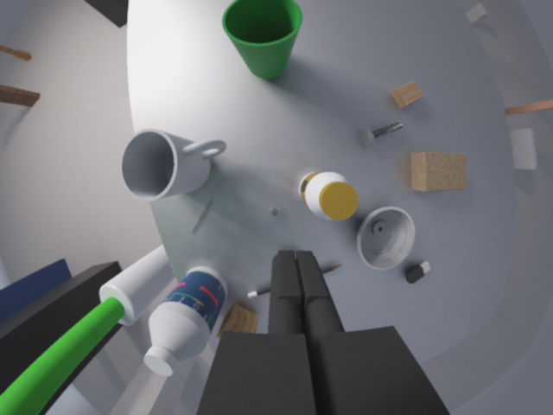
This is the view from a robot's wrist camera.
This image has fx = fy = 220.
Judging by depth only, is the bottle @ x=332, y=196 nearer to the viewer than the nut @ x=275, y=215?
yes
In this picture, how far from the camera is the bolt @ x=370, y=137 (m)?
That's 0.242 m.
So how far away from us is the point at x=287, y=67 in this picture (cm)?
25.1 cm.
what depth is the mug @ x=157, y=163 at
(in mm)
It's roughly 250 mm from the lens.
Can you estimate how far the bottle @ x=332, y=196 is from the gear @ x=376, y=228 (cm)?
Straight line: 14.8 cm.
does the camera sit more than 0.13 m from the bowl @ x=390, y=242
yes
